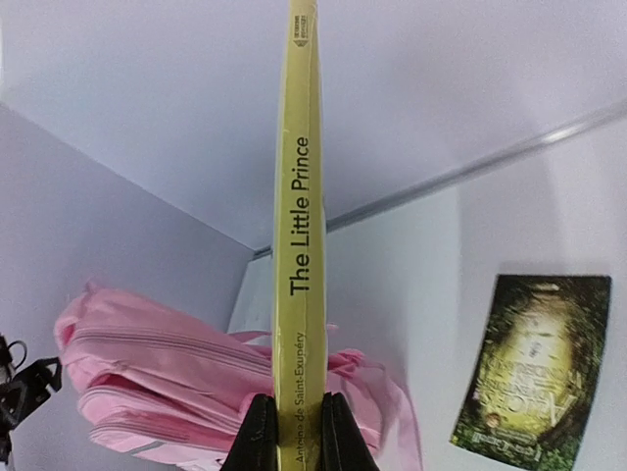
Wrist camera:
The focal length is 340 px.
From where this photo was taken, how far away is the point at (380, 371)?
44.3 cm.
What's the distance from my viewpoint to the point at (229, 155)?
68.7 cm.
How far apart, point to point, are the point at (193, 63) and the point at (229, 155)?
23.1 cm.
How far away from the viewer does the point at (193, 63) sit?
48.9 cm.
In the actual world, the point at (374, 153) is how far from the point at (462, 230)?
20.9 cm.
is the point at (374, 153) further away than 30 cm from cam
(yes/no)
Yes.
